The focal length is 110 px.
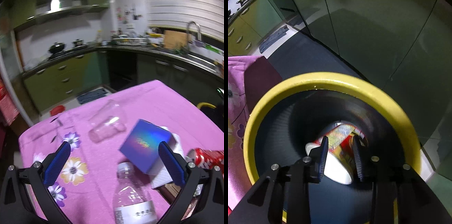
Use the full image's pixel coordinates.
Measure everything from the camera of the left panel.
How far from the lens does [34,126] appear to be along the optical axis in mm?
314

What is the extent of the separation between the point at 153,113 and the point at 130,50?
980 millimetres

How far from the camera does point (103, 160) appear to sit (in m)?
0.232

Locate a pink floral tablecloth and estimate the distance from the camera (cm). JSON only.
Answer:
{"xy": [150, 103], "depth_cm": 36.3}

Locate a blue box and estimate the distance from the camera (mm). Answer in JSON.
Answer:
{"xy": [147, 144], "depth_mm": 169}

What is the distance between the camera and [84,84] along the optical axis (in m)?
1.781

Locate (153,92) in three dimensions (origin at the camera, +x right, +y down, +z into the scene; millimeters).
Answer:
(166, -77, 402)

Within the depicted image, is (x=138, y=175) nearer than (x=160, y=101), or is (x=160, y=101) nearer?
(x=138, y=175)

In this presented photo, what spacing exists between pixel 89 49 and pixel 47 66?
0.714 m

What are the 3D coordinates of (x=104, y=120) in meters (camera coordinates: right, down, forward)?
(-0.021, 0.026, 0.318)

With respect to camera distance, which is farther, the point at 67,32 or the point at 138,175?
the point at 67,32

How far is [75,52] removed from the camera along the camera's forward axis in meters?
1.395

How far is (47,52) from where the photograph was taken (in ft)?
4.860

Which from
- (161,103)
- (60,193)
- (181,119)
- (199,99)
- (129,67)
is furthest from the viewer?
(129,67)

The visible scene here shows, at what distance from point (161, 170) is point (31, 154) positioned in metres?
0.362

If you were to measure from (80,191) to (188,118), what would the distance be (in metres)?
0.378

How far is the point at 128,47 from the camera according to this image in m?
1.126

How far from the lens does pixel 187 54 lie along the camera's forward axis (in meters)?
0.862

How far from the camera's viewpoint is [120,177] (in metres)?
0.189
